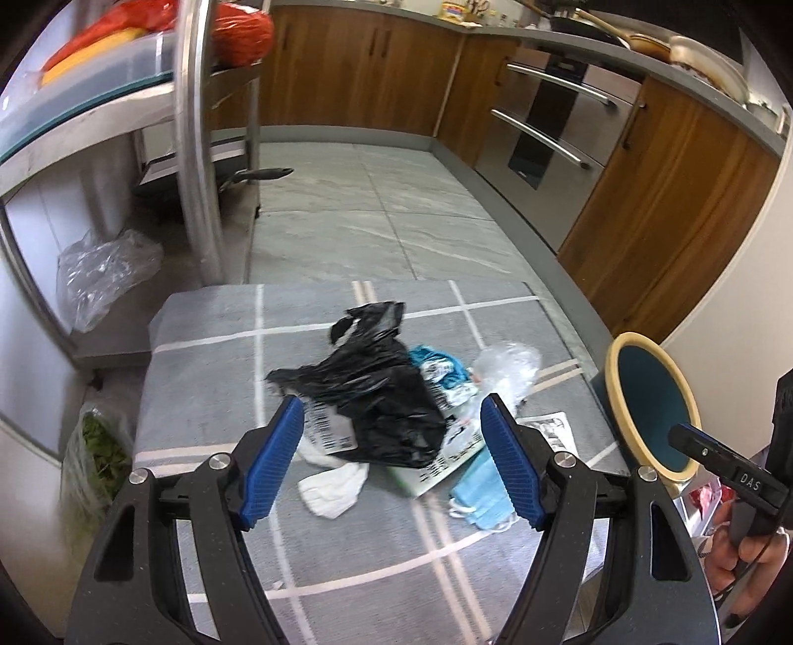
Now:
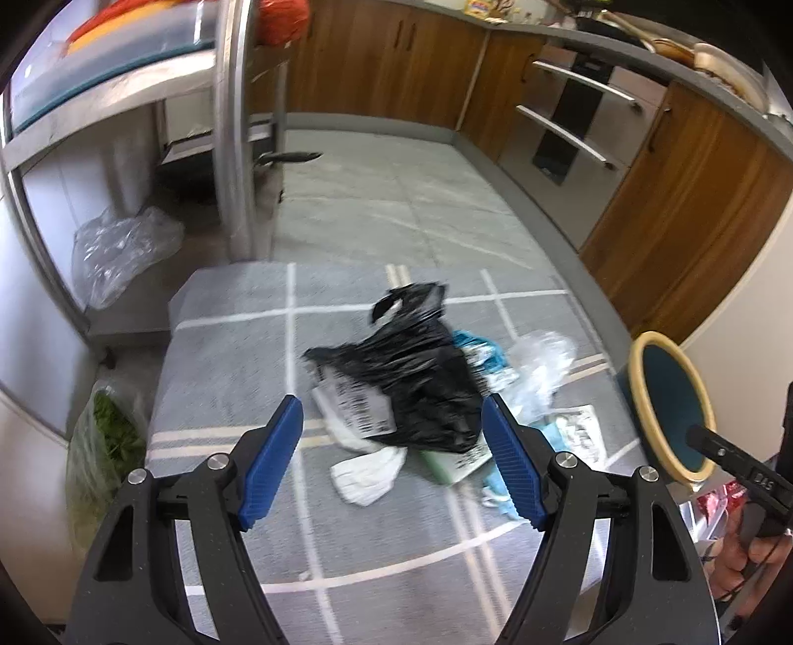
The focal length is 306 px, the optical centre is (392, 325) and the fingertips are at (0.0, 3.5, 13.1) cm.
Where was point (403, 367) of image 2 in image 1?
[357, 388]
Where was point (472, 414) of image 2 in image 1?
[431, 429]
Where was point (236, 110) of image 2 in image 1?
[196, 139]
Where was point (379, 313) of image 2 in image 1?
[339, 334]
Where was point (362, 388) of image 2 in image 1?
[324, 407]
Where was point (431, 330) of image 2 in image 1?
[387, 349]
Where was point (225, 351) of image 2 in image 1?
[199, 373]
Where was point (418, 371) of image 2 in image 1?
[372, 390]
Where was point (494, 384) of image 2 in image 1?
[453, 399]
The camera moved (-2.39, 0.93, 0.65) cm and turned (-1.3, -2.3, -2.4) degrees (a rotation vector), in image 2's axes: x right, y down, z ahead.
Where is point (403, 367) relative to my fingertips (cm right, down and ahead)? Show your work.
Same point in image 1: (357, 388)
Lens distortion: small
Corrected for the turn = (357, 388) rotated by (1.3, 2.3, 2.4) degrees = (367, 379)
Shift in x = 367 - 403 = -36 px
Pixels from centre = 367 - 392 = -25 px
Depth = (focal length * move right - pixels from centre * move ahead) / shift = (306 * (-2.39) - (-25) * 0.65) / (-36) = (-731.34 - (-16.25)) / (-36) = -715.09 / (-36) = 19.9 cm
Right of the camera = (x - centre x) * depth / focal length = (403 - 392) * 19.9 / 306 = 0.7 cm
Down from the camera = (y - centre y) * depth / focal length = (367 - 325) * 19.9 / 306 = 2.7 cm
Offset = (right, down, depth) - fingertips = (0.7, 2.7, 19.9) - (0.0, 3.5, 13.1) = (0.7, -0.8, 6.8) cm
Between the fingers? no
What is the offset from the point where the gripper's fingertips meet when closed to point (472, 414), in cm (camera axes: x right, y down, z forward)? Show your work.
Same point in image 1: (431, 429)
Lens distortion: too large to triangulate
Estimated depth ≈ 21.0 cm
Right of the camera ≈ 5.8 cm
Down from the camera ≈ 6.4 cm
Offset = (right, down, depth) - fingertips = (5.8, 6.4, 21.0) - (0.0, 3.5, 13.1) = (5.8, 2.9, 7.9) cm
Between the fingers? no
